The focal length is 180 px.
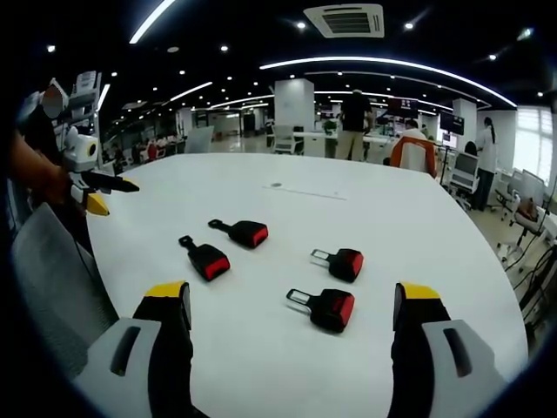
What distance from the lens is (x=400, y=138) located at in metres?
2.011

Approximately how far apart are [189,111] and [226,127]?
1.655 meters

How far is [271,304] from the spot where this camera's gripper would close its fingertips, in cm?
13.0

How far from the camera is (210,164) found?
1115 millimetres

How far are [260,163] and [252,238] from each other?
778 millimetres

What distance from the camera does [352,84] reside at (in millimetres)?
5055

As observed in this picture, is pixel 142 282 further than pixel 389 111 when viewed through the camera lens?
No

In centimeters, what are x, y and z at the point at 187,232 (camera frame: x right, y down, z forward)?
(-23.1, 6.5, 39.5)

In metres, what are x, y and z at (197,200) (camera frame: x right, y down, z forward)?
(-0.290, -0.014, 0.566)

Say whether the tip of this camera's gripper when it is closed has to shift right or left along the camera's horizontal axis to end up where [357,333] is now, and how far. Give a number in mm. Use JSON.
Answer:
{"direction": "right", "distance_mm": 87}

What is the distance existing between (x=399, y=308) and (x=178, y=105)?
748.3cm

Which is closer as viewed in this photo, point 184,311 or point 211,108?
point 184,311

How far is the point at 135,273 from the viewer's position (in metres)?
0.252

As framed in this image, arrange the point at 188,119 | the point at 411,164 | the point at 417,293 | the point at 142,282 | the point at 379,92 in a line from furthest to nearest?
1. the point at 188,119
2. the point at 379,92
3. the point at 411,164
4. the point at 142,282
5. the point at 417,293

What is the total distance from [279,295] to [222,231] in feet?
0.717

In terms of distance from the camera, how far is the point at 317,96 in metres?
5.427

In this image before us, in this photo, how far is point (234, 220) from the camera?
0.446 metres

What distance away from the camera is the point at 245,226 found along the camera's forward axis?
365mm

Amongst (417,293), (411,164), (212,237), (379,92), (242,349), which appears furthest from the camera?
(379,92)

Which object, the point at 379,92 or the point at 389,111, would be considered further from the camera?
the point at 379,92

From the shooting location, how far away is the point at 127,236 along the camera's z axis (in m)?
0.357

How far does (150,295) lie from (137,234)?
43.3 centimetres

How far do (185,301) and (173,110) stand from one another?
24.447 ft

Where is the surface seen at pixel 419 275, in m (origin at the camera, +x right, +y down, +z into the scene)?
(0.239, 0.125, 0.244)

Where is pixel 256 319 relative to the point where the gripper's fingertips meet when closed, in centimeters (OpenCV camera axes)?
(-4.0, 8.7, 8.0)

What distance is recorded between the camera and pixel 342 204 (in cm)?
52.0

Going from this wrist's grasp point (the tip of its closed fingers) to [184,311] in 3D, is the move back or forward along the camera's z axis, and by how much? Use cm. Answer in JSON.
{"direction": "back", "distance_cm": 5.2}
